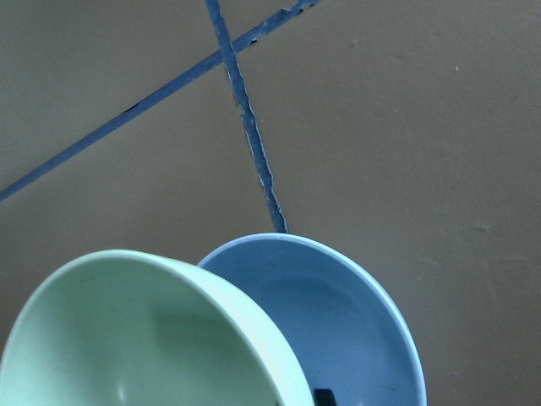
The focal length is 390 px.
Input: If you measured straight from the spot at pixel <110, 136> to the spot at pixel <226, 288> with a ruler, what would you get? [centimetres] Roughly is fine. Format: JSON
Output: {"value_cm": 22}
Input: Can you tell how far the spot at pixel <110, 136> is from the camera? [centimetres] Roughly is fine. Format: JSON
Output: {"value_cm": 33}
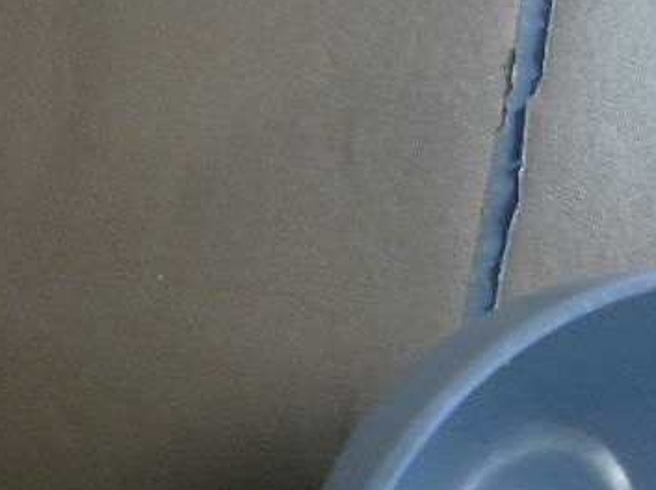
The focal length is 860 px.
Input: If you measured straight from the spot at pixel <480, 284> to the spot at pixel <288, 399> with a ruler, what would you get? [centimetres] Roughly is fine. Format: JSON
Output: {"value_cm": 5}
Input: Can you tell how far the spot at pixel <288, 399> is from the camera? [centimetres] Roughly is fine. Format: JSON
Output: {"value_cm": 18}
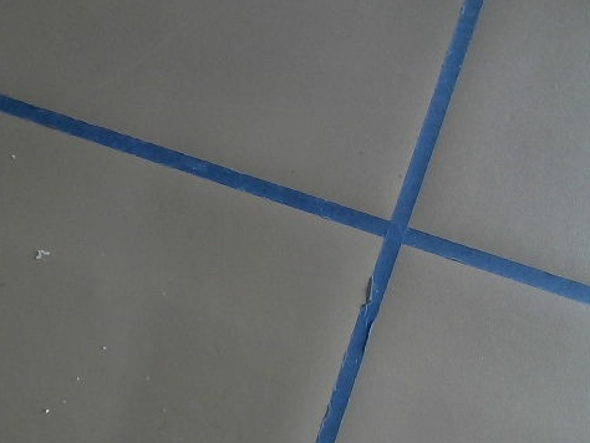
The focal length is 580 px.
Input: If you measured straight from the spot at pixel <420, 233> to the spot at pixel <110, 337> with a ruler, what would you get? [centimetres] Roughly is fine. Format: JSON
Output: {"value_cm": 19}
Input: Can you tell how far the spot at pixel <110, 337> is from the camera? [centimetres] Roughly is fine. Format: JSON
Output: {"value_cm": 34}
